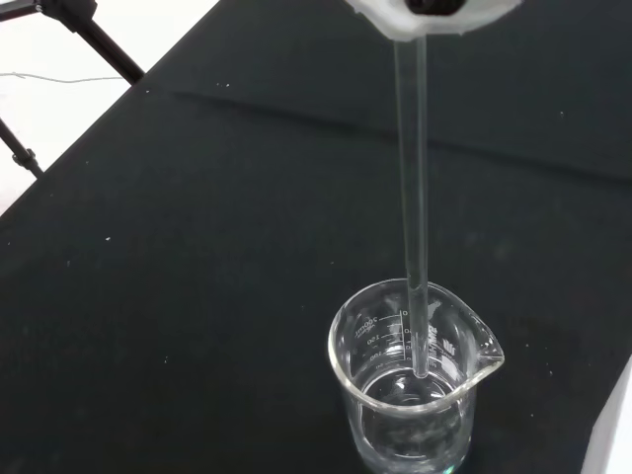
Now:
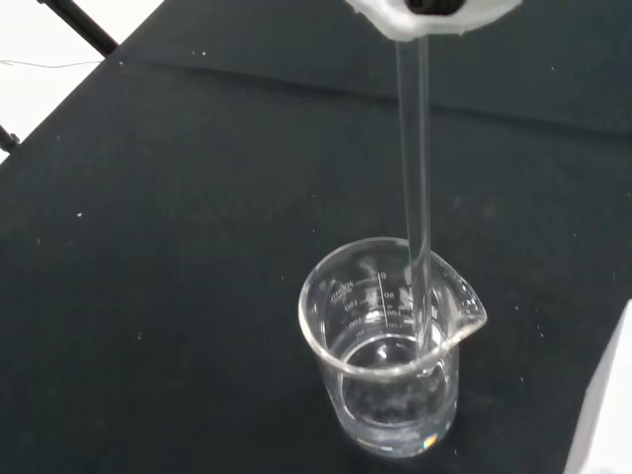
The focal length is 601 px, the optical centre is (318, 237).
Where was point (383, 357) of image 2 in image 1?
[401, 388]
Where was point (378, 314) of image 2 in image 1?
[398, 348]
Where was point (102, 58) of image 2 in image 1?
[127, 84]
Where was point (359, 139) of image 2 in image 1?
[377, 174]
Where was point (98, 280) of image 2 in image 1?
[125, 304]
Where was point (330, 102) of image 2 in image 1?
[349, 137]
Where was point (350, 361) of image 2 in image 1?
[370, 392]
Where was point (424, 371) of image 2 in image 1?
[444, 409]
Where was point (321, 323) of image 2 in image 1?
[347, 354]
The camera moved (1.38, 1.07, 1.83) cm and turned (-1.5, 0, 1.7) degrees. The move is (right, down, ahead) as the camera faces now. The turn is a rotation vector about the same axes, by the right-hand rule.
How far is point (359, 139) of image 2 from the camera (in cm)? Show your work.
In image 1: (377, 174)
Lens distortion: small
With the camera's turn undone = (377, 174) rotated by (1.5, 0, -1.7) degrees = (375, 156)
Shift in y = 156 - 139 = 17 px
Pixels from centre = 156 - 237 = -81 px
Depth = (focal length * move down - pixels from centre * move ahead) / shift = (601 * 1.07 - (-81) * 1.83) / 17 = (643.07 - (-148.23)) / 17 = 791.3 / 17 = 46.5 cm
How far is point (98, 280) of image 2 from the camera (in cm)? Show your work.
In image 1: (125, 304)
Lens distortion: small
With the camera's turn undone = (125, 304) rotated by (1.5, 0, -1.7) degrees = (127, 294)
Shift in x = 127 - 98 = 29 px
Pixels from centre = 127 - 318 = -191 px
Depth = (focal length * move right - pixels from centre * move ahead) / shift = (601 * 1.38 - (-191) * 1.83) / 29 = (829.38 - (-349.53)) / 29 = 1178.91 / 29 = 40.7 cm
